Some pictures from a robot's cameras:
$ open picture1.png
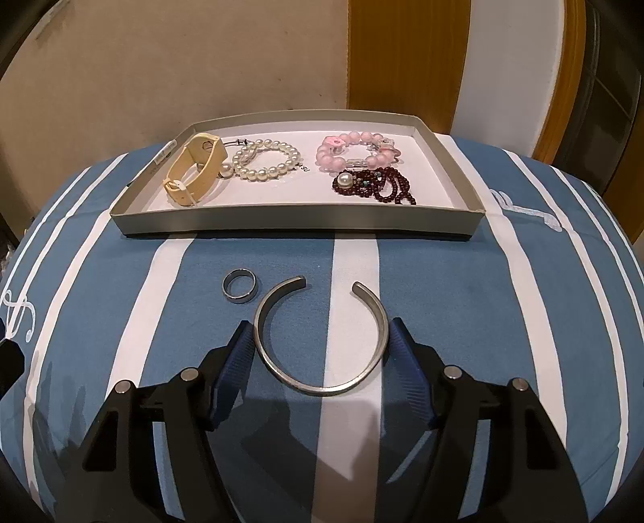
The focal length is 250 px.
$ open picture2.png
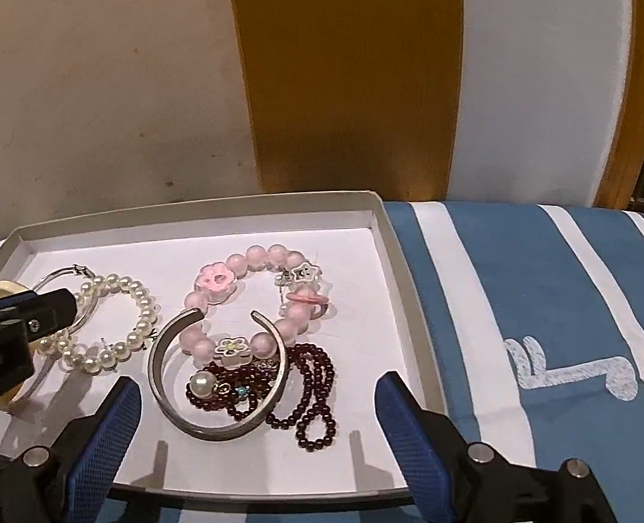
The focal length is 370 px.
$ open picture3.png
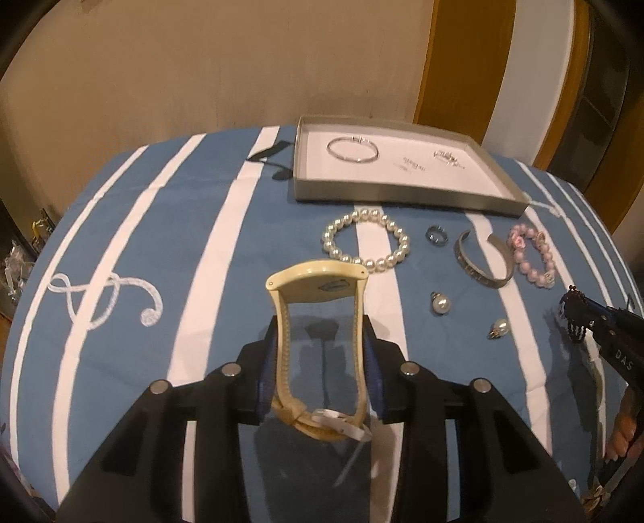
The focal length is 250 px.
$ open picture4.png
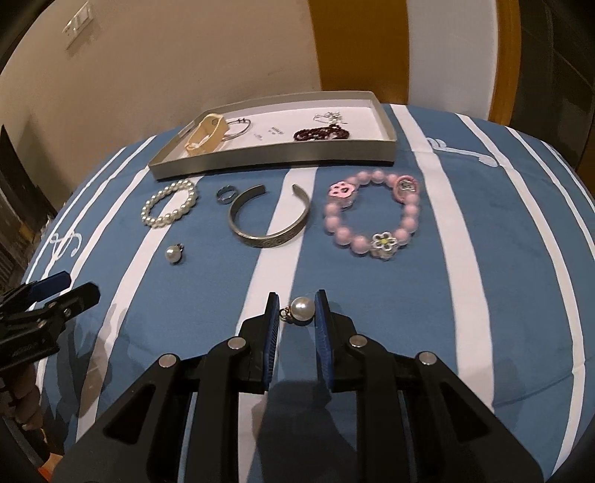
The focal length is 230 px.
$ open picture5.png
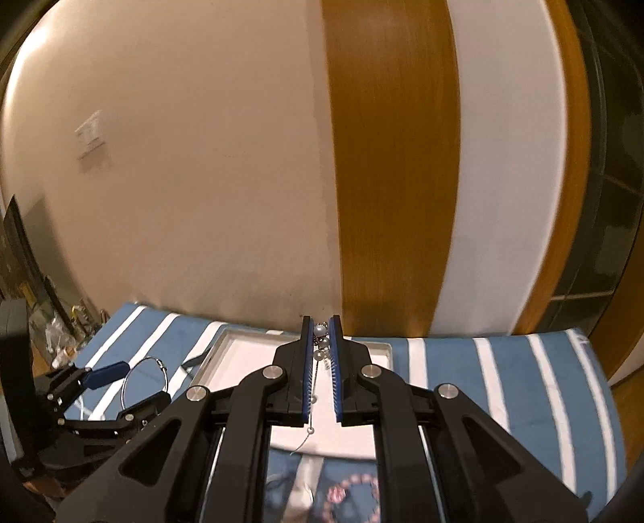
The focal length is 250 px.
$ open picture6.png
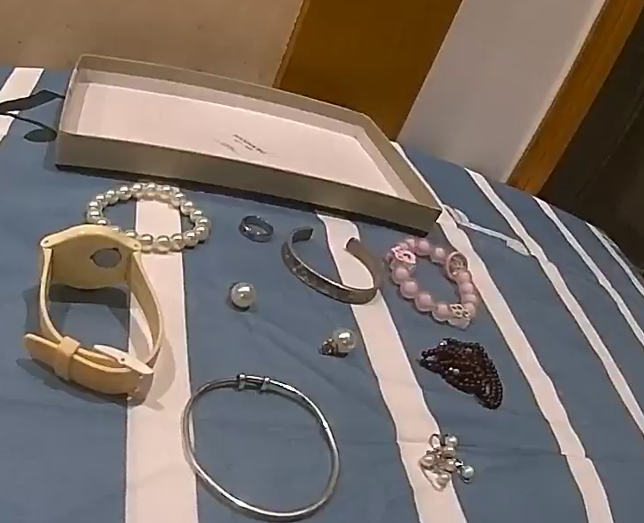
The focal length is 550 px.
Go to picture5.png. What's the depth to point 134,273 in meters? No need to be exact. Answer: The distance from the camera to point 134,273 is 0.56 m.
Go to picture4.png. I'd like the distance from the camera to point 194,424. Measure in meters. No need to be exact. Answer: Point 194,424 appears at a camera distance of 0.04 m.
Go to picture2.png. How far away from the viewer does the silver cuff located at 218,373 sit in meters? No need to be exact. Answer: The z-distance from the camera to the silver cuff located at 218,373 is 0.17 m.
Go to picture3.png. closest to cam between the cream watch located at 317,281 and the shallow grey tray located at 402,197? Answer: Looking at the cream watch located at 317,281 and the shallow grey tray located at 402,197, what sits nearer the lens is the cream watch.
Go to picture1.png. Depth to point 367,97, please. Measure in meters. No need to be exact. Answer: From the lens, point 367,97 is about 0.29 m away.
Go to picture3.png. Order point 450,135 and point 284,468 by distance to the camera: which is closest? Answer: Of point 450,135 and point 284,468, the camera is closer to point 284,468.
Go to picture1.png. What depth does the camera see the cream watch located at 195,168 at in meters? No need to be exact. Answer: The estimated depth of the cream watch located at 195,168 from the camera is 0.24 m.
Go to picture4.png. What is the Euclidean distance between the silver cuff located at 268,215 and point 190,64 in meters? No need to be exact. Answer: The distance of the silver cuff located at 268,215 from point 190,64 is about 0.43 m.
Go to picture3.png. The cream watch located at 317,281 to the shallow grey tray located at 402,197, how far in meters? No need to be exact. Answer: The shallow grey tray located at 402,197 lies at a distance from the cream watch located at 317,281 of about 0.16 m.
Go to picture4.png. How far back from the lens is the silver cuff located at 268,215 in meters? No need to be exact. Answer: The z-distance from the camera to the silver cuff located at 268,215 is 0.19 m.
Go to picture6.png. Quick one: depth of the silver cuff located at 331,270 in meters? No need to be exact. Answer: The distance between the camera and the silver cuff located at 331,270 comes out to 0.36 m.
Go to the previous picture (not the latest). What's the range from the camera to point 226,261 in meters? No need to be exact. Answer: Looking through the camera, point 226,261 is about 0.45 m away.
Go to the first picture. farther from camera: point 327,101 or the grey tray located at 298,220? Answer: From the camera's viewpoint, the farther of point 327,101 and the grey tray located at 298,220 is point 327,101.
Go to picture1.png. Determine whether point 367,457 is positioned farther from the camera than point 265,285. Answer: No.
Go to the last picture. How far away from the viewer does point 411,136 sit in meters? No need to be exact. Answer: In camera coordinates, point 411,136 has a depth of 0.69 m.
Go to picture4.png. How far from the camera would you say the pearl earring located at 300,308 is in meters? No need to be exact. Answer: From where the picture was taken, the pearl earring located at 300,308 is about 0.12 m away.
